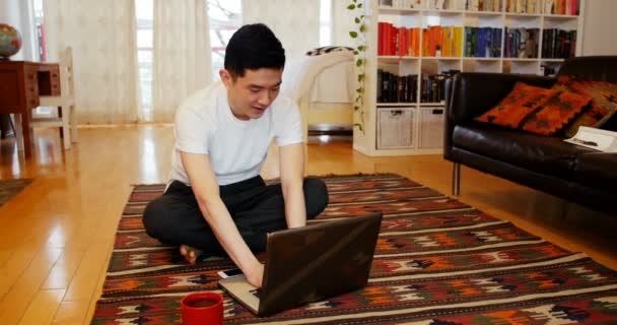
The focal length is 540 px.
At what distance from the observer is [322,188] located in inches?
69.6

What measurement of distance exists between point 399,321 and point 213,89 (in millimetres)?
777

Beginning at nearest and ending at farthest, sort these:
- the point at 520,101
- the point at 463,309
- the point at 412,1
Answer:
the point at 463,309 < the point at 520,101 < the point at 412,1

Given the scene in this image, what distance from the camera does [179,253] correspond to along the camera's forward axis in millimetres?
1756

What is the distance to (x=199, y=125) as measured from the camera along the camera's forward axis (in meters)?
1.41

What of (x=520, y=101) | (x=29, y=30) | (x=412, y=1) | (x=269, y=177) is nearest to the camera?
(x=520, y=101)

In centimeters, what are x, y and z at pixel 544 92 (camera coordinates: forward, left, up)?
(240, -104, 31)

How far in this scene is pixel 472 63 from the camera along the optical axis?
13.2ft

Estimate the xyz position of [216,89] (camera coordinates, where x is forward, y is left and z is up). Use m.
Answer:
(1.49, 0.25, 0.20)

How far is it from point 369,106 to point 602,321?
2.69 meters

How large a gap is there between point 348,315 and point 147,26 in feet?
16.5

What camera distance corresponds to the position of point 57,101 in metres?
3.97

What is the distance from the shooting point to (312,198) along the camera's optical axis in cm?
174

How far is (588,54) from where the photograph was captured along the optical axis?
401 cm

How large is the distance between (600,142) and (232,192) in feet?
4.21

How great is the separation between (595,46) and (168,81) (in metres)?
3.91

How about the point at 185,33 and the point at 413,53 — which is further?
the point at 185,33

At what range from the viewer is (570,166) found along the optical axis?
5.98ft

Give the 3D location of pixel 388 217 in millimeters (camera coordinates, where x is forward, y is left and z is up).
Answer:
(2189, -321, -223)

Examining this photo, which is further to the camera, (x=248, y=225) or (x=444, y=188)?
(x=444, y=188)

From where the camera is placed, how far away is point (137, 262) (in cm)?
167

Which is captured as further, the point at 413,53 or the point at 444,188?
the point at 413,53

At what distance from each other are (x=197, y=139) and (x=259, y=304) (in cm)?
44
